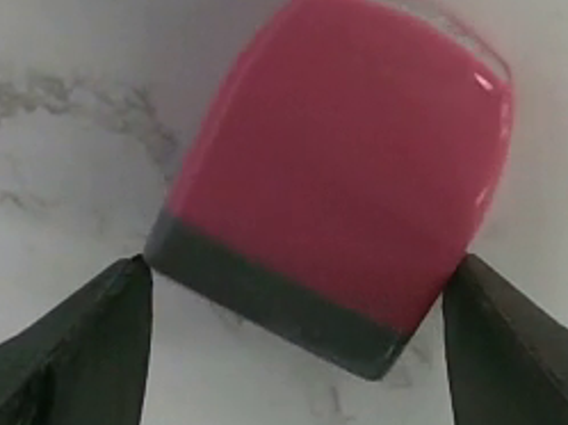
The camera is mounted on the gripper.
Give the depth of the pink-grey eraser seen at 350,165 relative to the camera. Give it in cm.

~12.8 centimeters.

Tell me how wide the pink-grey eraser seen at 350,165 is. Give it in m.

~0.042 meters.

